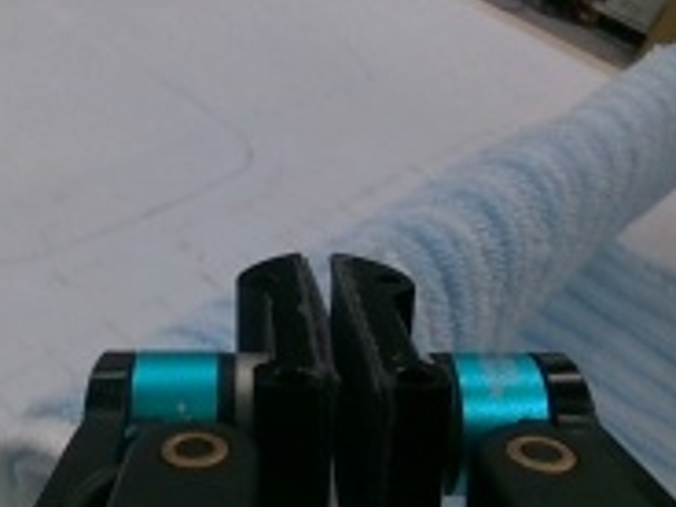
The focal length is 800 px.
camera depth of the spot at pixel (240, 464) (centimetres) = 6.6
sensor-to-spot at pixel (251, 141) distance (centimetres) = 32.1
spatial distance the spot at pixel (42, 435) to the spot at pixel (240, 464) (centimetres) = 10.9
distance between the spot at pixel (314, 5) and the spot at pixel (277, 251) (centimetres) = 26.2
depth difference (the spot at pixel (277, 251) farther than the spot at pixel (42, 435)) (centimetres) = 10.7
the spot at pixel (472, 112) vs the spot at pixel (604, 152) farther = spot at pixel (472, 112)
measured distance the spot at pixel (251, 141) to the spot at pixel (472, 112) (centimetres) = 15.0
